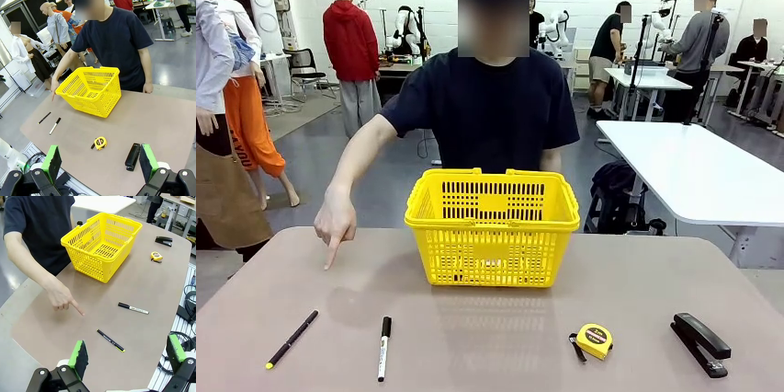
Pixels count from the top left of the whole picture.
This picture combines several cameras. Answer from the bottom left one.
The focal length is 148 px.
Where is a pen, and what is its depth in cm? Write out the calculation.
Location: (110, 340)
Opposite edges: (97, 329), (124, 351)
Span in pixels = sqrt((124 - 97)^2 + (351 - 329)^2) = 35 px
Real span ≈ 13.3 cm
Depth = focal length * real span / span in pixels = 148 * 13.3 / 35 = 56.2 cm
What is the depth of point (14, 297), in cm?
157.8
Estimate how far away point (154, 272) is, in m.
0.771
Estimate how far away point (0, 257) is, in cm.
200.5
